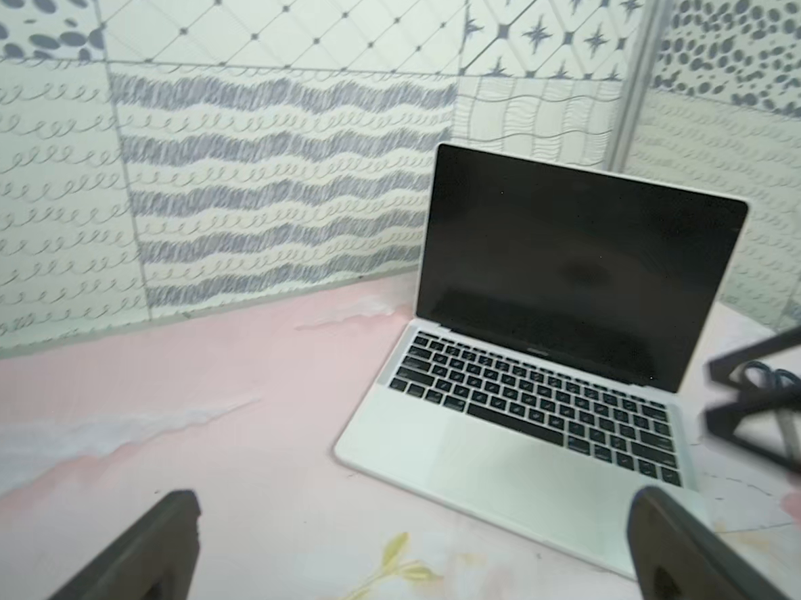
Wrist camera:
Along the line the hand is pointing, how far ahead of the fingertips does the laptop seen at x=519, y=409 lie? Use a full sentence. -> The axial distance from the jaws to the laptop is 28.3 cm.
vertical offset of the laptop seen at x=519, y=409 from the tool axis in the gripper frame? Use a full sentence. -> In the gripper frame, the vertical correction needed to align with the laptop seen at x=519, y=409 is 24.8 cm down.
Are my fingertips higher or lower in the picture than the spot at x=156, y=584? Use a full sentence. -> The fingertips are higher in the picture.
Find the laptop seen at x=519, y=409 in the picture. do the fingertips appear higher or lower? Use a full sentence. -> The fingertips are lower in the picture.
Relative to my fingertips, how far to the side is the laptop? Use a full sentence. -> The left/right displacement of the laptop relative to the tool tip is 10.7 cm to the right.
